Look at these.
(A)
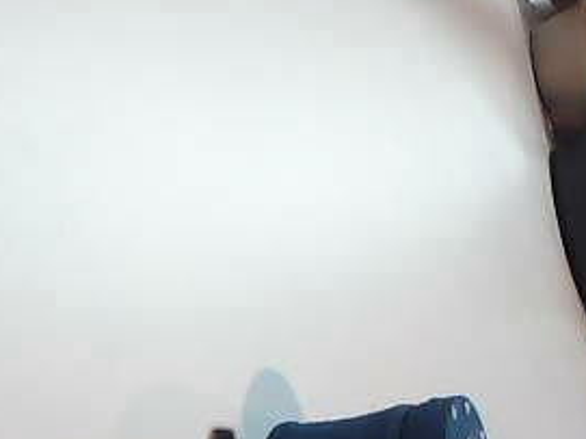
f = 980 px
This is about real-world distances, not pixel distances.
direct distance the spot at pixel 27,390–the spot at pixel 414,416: 104 mm.
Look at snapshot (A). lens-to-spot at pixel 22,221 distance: 200 mm.
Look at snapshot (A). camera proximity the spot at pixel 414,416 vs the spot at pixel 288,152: The spot at pixel 414,416.
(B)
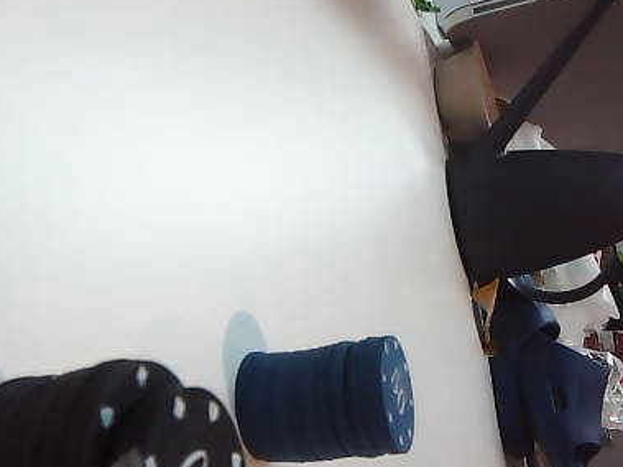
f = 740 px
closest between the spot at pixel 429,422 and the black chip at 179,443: The black chip at 179,443.
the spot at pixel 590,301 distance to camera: 1107 mm.
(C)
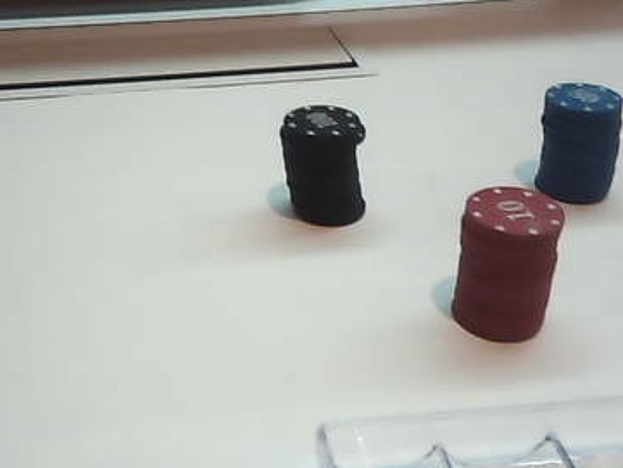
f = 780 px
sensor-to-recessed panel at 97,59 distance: 612 mm.
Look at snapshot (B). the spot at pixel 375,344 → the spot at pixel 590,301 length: 932 mm.
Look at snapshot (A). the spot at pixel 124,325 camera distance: 224 mm.
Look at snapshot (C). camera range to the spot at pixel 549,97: 425 mm.
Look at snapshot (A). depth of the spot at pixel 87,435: 205 mm.
